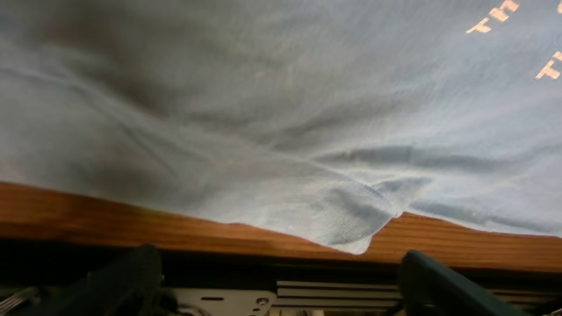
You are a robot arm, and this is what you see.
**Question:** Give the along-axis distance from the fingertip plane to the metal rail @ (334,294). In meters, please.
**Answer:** 0.093 m

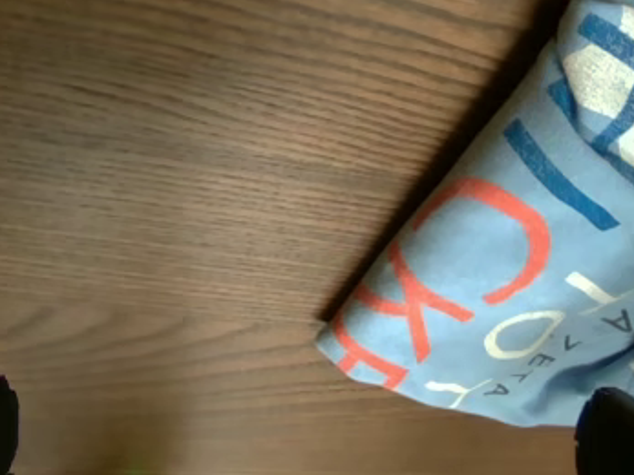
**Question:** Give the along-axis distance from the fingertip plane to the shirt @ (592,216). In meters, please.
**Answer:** 0.112 m

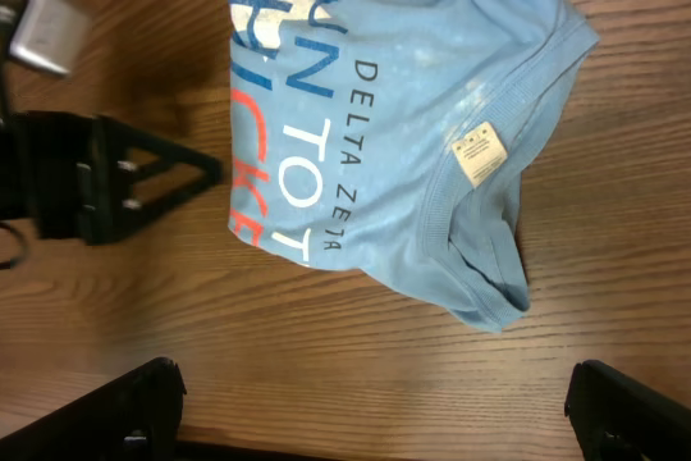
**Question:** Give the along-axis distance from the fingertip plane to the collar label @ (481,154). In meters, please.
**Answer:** 0.194 m

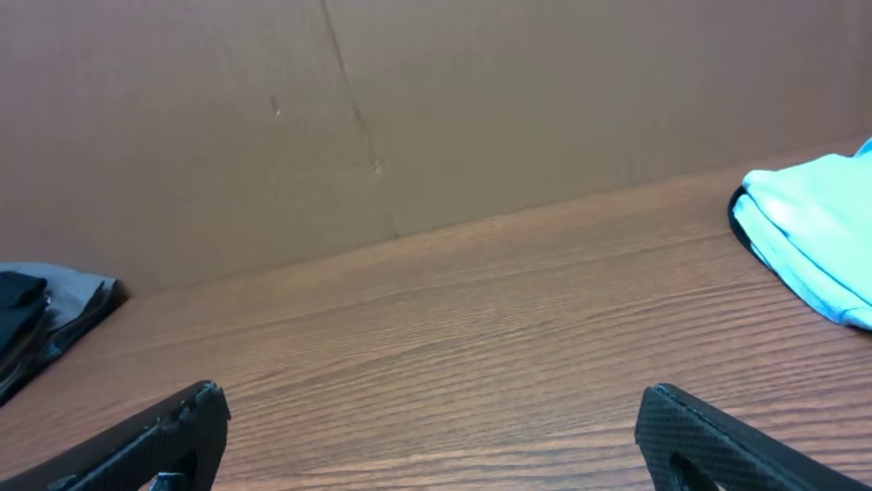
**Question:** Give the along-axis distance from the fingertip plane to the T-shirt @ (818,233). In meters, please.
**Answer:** 0.278 m

